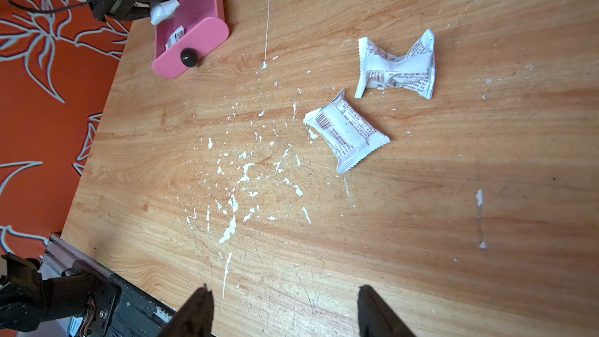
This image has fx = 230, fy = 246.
Comparing the crumpled packet at (397, 65) with the flat packet at (346, 134), the fingertips are nearer to the flat packet.
